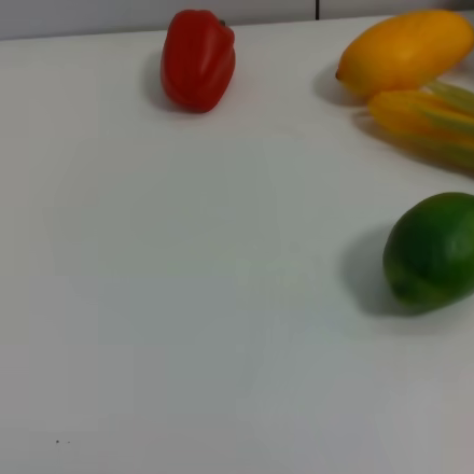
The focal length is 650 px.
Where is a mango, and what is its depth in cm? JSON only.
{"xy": [407, 51], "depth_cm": 51.6}
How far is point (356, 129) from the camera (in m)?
0.54
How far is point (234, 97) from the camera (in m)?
0.58
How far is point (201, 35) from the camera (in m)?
0.54
